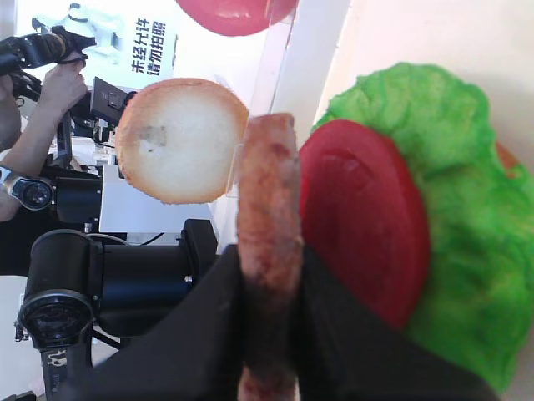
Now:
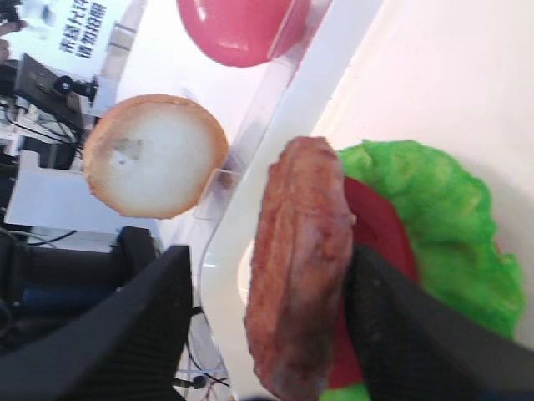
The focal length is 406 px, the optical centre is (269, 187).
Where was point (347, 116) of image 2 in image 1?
[355, 59]
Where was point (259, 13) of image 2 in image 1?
out of view
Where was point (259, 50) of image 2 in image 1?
[259, 14]
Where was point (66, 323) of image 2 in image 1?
[142, 314]
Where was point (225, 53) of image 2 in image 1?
[225, 23]
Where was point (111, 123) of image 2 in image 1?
[132, 112]
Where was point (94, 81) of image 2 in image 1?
hidden
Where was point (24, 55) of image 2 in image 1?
[96, 79]
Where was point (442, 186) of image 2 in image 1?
[438, 105]
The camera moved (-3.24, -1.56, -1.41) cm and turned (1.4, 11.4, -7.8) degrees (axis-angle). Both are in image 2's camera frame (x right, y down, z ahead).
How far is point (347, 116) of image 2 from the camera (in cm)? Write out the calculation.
In image 1: (355, 59)
Lens distortion: small
With the camera's turn undone = (355, 59) rotated by (-1.4, -11.4, 7.8) degrees = (288, 80)
Disparity in x = 288 - 347 = -59 px
Pixels from centre = 288 - 269 = 19 px
Depth = (focal length * move right - pixels from centre * move ahead) / disparity = (406 * (-3.24) - 19 * (-1.41)) / (-59) = (-1315.44 - (-26.79)) / (-59) = -1288.65 / (-59) = 21.8 cm
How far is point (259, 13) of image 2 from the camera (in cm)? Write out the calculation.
In image 1: out of view, so can't triangulate
Estimated depth ~ 23.5 cm
